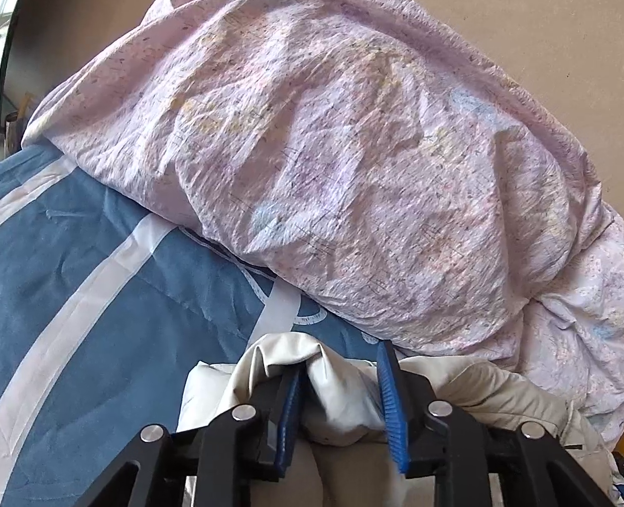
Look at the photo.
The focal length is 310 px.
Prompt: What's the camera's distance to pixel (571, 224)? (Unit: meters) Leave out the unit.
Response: 0.249

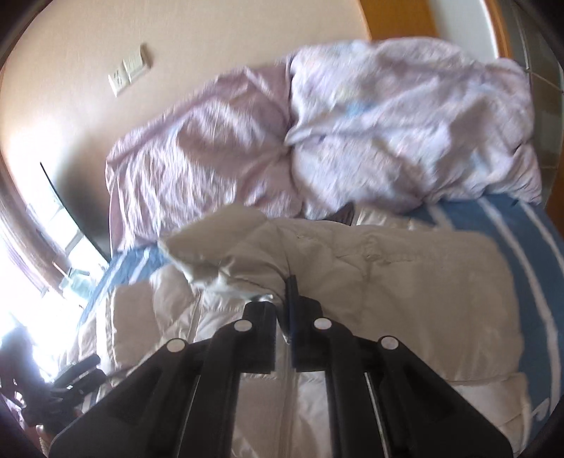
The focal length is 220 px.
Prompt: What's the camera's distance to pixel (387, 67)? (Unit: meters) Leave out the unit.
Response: 0.231

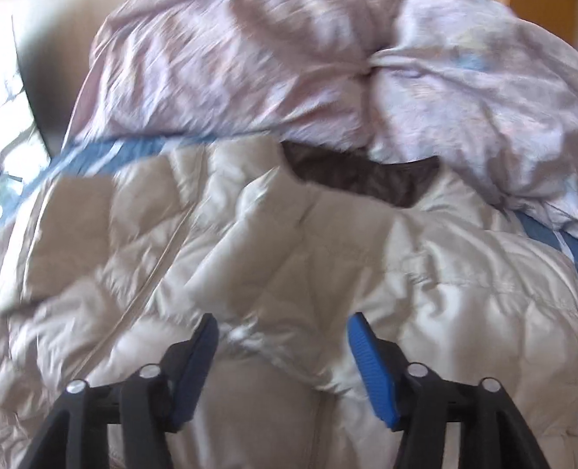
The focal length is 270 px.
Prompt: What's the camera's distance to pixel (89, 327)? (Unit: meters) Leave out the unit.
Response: 0.142

